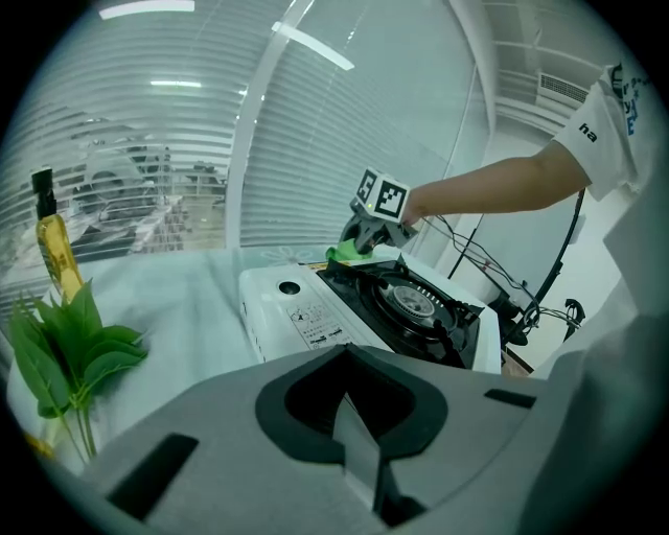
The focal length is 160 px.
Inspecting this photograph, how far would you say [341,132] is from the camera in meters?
0.374

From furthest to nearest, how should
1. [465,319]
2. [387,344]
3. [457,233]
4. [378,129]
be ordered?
[457,233] > [378,129] > [465,319] > [387,344]

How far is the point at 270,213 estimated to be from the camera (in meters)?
0.396

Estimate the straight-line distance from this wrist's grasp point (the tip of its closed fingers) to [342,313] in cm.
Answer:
4.3

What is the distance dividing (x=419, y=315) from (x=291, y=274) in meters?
0.172

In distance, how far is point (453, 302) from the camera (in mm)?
219

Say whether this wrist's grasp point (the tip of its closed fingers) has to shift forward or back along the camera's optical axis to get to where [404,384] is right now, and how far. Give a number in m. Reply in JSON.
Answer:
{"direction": "back", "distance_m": 0.055}

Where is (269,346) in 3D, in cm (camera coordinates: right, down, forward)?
(-5.5, 6.3, 11.0)

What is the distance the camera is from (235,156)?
252mm

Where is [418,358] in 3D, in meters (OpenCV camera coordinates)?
(0.075, 0.087, 0.127)

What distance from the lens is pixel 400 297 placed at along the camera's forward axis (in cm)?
21.8

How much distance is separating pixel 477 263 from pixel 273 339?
1712 mm

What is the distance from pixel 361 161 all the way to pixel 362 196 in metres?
0.310

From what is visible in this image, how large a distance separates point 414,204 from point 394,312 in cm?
20.4

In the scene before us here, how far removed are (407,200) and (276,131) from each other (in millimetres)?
336

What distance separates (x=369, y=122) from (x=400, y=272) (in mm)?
489

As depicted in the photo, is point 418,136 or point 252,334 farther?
point 418,136

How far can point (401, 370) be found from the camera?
2.59 inches

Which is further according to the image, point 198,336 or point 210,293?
point 210,293

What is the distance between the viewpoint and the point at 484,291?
53.74 inches

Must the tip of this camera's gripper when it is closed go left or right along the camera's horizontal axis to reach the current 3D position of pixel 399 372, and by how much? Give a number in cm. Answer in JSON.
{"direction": "right", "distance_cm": 2.1}

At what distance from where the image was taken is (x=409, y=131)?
19.59 inches

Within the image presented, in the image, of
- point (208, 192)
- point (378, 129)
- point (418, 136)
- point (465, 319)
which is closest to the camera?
point (465, 319)

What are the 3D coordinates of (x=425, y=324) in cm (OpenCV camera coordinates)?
(10.7, 7.1, 17.4)

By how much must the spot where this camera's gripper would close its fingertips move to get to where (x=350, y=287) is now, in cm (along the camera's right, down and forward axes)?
(0.7, -2.6, 9.0)

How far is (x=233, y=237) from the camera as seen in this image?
0.337 metres

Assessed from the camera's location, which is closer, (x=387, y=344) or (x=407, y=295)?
(x=387, y=344)
